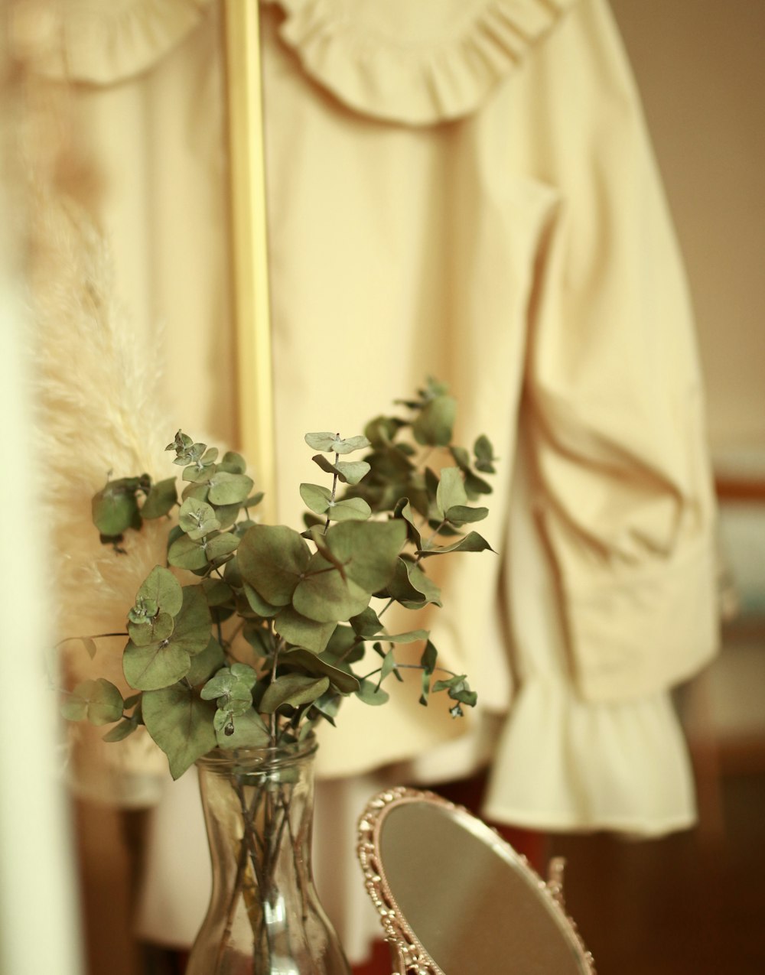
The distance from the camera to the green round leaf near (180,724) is 787 millimeters.
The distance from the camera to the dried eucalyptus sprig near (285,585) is 774 millimeters.
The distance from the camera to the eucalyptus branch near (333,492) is 780 millimeters.
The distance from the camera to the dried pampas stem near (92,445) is 877 millimeters.
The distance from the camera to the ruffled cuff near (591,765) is 1400 millimeters.
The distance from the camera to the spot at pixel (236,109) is 1134 millimeters.
